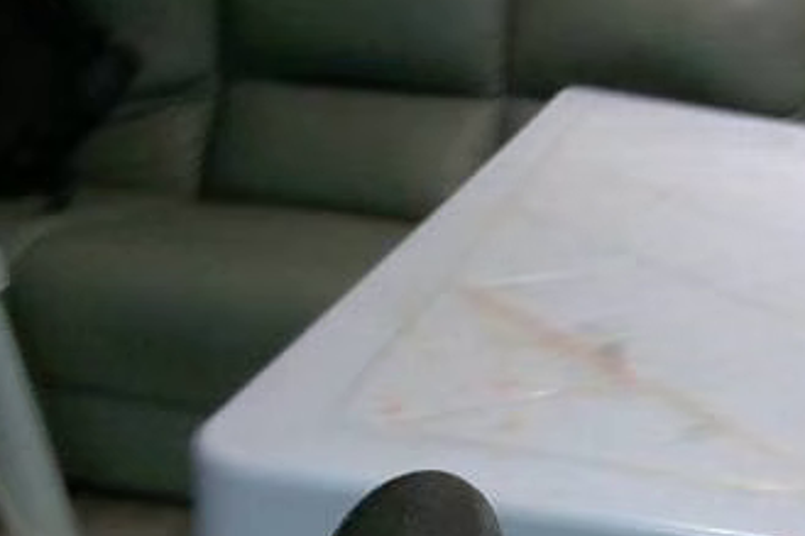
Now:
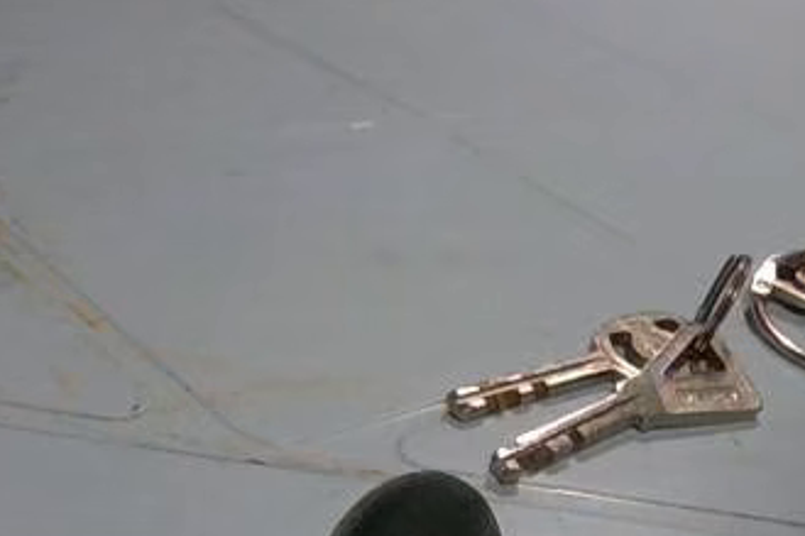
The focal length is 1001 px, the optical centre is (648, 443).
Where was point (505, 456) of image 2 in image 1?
out of view
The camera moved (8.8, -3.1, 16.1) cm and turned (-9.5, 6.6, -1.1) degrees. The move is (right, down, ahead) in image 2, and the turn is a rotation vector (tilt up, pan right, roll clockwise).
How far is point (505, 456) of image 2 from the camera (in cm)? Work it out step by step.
Match in image 1: out of view, so can't triangulate
Estimated depth ≈ 14.6 cm
